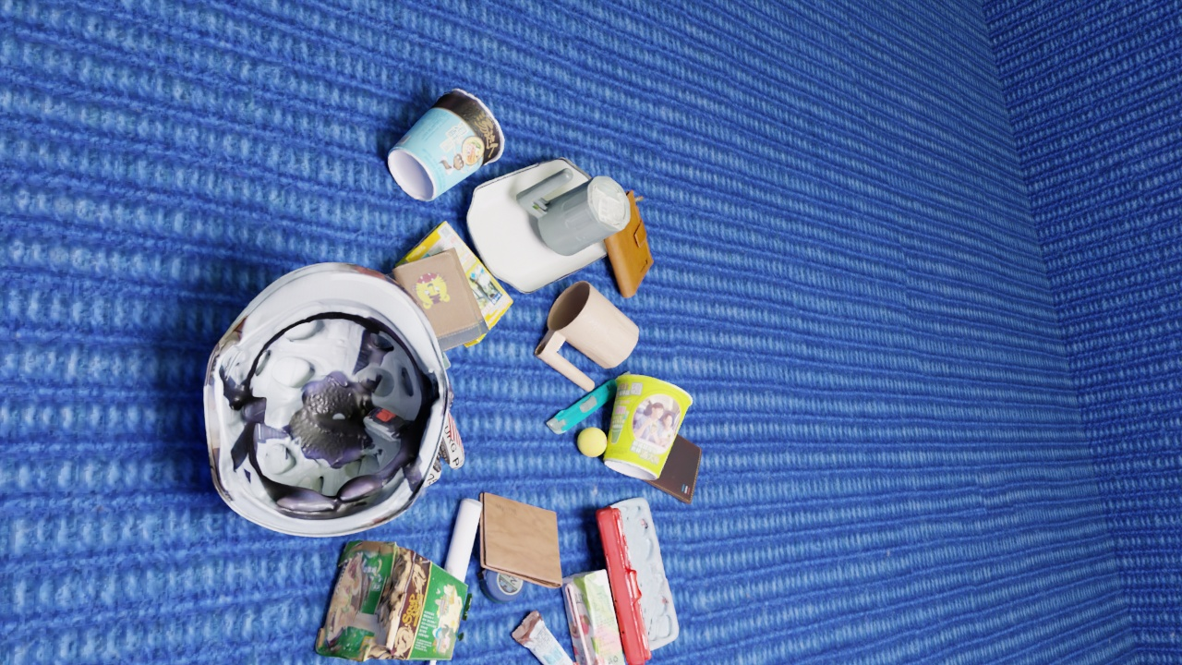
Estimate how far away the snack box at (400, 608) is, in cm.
88.5
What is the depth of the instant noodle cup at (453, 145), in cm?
107.2
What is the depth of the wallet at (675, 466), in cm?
125.7
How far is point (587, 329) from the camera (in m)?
1.135
